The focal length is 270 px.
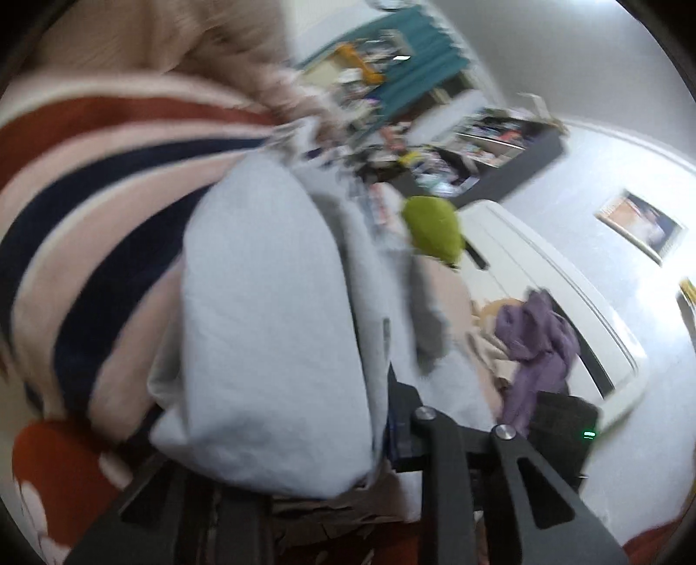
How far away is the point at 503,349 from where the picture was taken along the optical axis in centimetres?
48.6

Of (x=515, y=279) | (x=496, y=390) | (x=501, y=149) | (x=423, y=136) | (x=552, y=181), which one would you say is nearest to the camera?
(x=496, y=390)

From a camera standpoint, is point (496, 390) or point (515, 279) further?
point (515, 279)

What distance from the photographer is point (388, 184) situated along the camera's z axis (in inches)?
60.61

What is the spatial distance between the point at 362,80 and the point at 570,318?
9.106 ft

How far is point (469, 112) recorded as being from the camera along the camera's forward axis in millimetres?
2462

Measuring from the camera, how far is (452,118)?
8.352ft

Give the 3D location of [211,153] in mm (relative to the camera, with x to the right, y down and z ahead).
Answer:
(-158, -165, 255)

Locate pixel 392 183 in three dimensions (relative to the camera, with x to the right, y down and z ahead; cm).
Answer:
(29.1, -68.1, 153.7)

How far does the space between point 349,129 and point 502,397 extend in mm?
2910

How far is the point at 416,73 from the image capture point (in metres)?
2.13

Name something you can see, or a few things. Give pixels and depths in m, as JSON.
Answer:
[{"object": "white headboard", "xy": [561, 304], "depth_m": 0.765}]

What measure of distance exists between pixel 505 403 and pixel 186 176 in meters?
0.61

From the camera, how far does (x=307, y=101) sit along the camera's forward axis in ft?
2.43

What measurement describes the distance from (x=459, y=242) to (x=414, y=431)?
3.428 ft

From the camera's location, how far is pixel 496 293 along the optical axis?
3.301 feet

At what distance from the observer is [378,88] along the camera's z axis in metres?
2.26

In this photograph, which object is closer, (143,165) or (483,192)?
(143,165)
